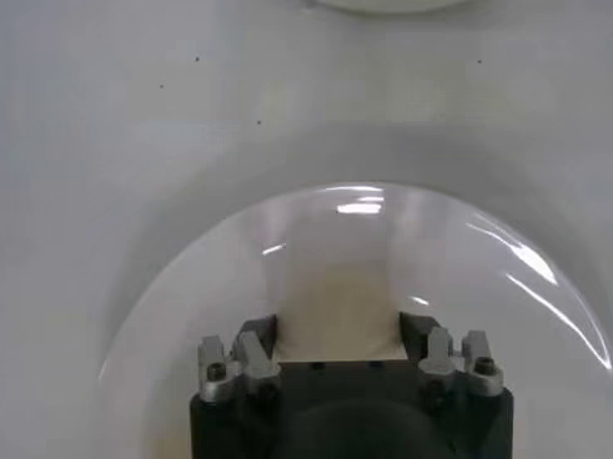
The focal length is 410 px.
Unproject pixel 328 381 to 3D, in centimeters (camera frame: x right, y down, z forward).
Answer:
(0.8, 5.7, 15.2)

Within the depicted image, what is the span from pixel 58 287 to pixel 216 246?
0.376 ft

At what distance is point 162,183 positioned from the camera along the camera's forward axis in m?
0.27

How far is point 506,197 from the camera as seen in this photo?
26.5 centimetres

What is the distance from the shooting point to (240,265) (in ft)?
0.81

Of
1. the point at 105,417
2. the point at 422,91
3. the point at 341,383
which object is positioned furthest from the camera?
the point at 422,91

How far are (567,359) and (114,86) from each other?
338mm

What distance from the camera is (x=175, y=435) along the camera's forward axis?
24.9 cm

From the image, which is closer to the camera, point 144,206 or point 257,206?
point 257,206

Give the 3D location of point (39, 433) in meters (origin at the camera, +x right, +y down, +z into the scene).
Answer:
(-0.168, 0.129, 0.264)

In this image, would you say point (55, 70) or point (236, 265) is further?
point (55, 70)

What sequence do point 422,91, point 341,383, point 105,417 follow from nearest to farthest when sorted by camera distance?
point 341,383 < point 105,417 < point 422,91

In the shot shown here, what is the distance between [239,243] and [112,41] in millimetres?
167

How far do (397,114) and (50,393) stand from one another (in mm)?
287

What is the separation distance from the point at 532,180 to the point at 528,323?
0.09 metres

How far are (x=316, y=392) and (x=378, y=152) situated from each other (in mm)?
172

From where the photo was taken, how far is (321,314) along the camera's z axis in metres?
0.25

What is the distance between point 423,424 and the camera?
0.12 m

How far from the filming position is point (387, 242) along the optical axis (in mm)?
247

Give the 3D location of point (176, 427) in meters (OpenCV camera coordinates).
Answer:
(-0.078, 0.120, 0.250)

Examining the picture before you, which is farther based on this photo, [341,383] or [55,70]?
[55,70]

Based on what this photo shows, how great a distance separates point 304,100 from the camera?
10.85 inches

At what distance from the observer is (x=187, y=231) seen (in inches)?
10.66
